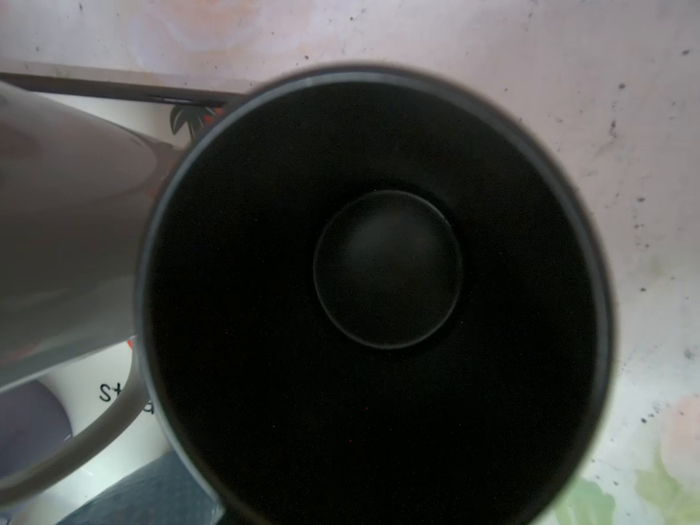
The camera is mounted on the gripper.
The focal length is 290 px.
[request] Distance of pixel x=636, y=460 from the lens? (Unit: centimetres) Digits only.
[reply] 13.1
[request] At what distance from the camera does pixel x=659, y=292 appear? (Unit: centimetres) Digits only.
[reply] 12.3
[request] which of pixel x=663, y=166 and pixel x=474, y=489 does the camera see from farther away
[reply] pixel x=663, y=166
[request] In this picture, how far from the camera is pixel x=607, y=423? (Unit: centimetres) Digits only.
[reply] 13.2
[request] Along the viewing direction, how far away is pixel x=584, y=79? (Unit: centimetres) Digits only.
[reply] 12.2
[request] What distance is pixel x=660, y=488 from the camera at? (Unit: centimetres) Digits only.
[reply] 13.0
[request] What is the Euclidean distance between pixel x=636, y=460 and pixel x=659, y=292? (Unit: centimetres) Digits only.
[reply] 7.6
